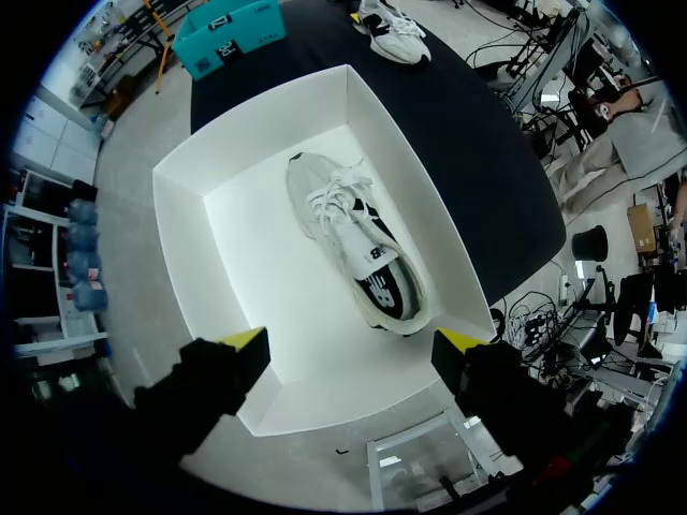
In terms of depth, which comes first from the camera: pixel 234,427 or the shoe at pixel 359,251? The shoe at pixel 359,251
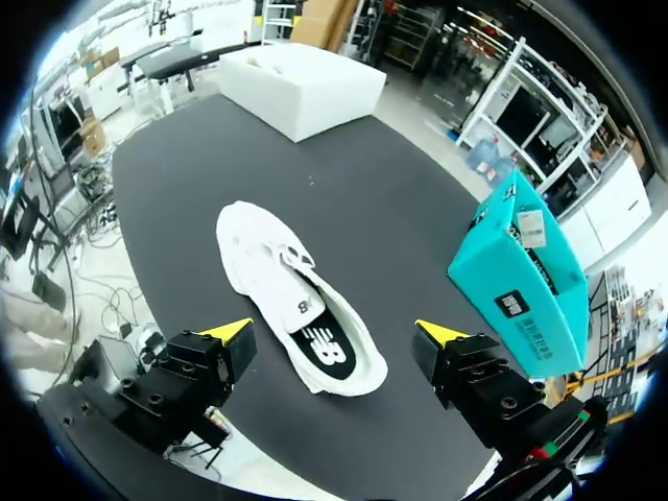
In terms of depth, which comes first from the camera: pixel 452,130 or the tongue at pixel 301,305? The tongue at pixel 301,305
